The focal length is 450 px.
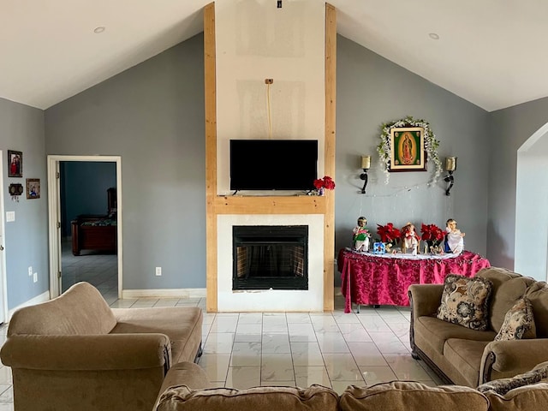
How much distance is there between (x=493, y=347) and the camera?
105 inches

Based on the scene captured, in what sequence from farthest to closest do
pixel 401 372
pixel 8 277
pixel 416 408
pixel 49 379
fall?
pixel 8 277
pixel 401 372
pixel 49 379
pixel 416 408

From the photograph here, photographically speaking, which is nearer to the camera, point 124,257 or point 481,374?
point 481,374

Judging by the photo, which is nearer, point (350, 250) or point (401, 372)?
point (401, 372)

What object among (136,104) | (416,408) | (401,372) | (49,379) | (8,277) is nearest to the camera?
(416,408)

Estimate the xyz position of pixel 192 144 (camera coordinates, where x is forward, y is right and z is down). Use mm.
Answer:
(6133, -1110, -831)

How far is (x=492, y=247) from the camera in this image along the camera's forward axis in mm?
6195

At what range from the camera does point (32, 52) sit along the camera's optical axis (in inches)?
169

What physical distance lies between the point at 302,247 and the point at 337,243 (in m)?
0.86

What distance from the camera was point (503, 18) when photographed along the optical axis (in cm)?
381

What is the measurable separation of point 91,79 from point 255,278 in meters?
3.26

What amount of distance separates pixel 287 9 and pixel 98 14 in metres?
2.25

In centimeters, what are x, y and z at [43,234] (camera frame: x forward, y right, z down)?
(598, -305, 38)

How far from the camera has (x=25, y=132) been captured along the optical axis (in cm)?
549

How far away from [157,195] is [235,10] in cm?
258

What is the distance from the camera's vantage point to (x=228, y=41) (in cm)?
541

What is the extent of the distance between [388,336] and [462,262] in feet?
4.67

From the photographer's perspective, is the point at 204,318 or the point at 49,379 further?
the point at 204,318

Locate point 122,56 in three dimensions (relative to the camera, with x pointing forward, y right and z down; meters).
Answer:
(5.44, -1.83, -1.79)

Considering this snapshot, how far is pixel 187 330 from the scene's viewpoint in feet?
11.4

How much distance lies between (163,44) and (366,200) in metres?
3.37

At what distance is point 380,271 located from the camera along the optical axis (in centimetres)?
538

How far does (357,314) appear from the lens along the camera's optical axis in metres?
5.42
